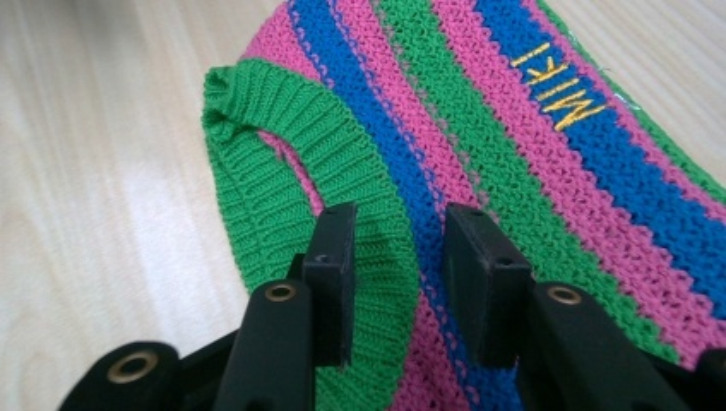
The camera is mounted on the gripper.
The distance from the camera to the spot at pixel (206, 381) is 6.1 centimetres.
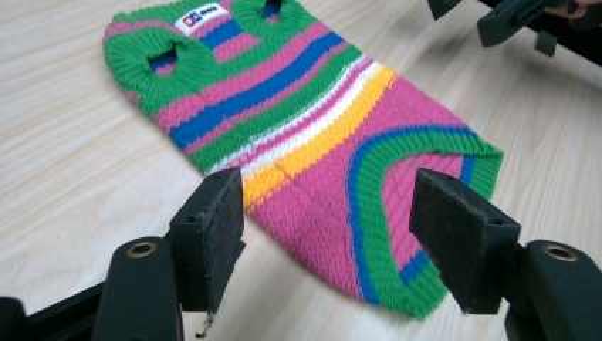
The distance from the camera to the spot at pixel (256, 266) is 15.0 centimetres.
